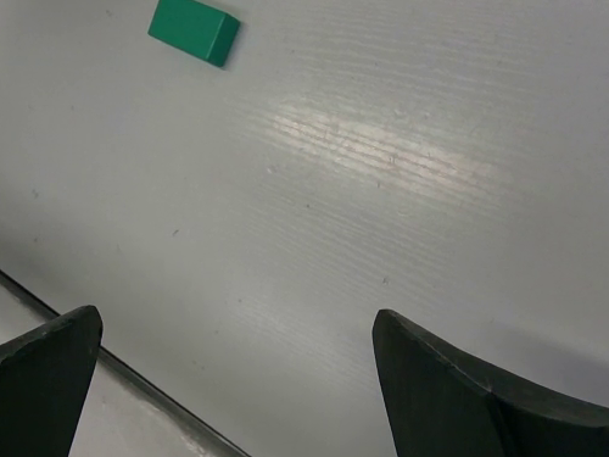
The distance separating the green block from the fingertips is 22 cm.
